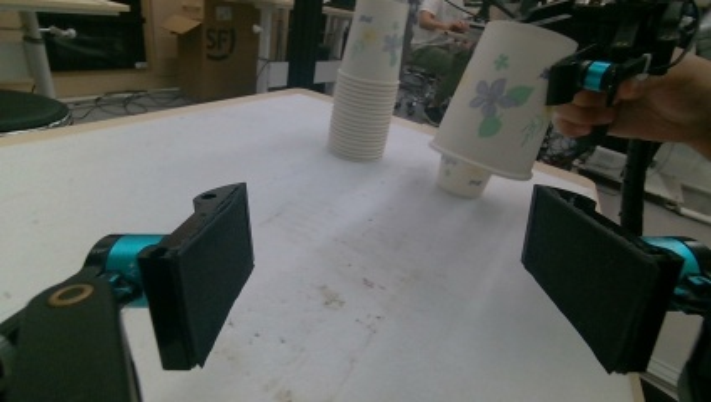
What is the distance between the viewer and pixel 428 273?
26.9 centimetres

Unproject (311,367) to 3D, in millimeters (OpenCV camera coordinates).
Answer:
(-23, 85, 185)

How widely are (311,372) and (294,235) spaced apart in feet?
0.389

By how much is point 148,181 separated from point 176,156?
0.186ft

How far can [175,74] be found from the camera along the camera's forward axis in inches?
105.12

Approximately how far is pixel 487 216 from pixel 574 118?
0.125m

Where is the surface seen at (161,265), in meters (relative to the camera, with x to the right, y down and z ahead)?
(-0.033, 0.011, 0.061)

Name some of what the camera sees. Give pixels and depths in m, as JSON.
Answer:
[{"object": "single upturned cup", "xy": [463, 178], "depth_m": 0.386}, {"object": "held cup", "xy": [498, 101], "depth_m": 0.206}]

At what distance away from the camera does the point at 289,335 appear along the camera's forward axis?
20.0 cm

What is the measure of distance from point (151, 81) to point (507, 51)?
114.54 inches

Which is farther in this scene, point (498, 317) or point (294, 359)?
point (498, 317)

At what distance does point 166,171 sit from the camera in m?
0.334

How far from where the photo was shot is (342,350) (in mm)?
197

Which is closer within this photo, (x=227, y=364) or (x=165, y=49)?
(x=227, y=364)

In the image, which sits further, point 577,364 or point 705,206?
point 705,206

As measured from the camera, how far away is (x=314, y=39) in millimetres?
1553

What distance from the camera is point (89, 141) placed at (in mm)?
360

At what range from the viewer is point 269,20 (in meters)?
2.227
